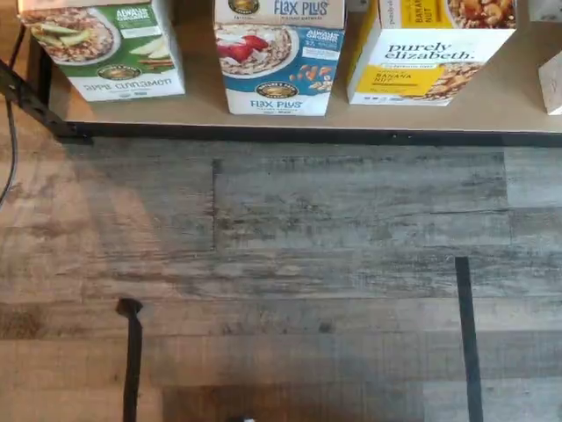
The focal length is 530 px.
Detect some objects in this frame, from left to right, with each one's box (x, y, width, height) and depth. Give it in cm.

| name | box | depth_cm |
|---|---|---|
| white box | [18, 0, 167, 101] | 55.6 |
| blue cereal box | [214, 0, 131, 116] | 54.8 |
| yellow and white box | [348, 0, 168, 106] | 54.5 |

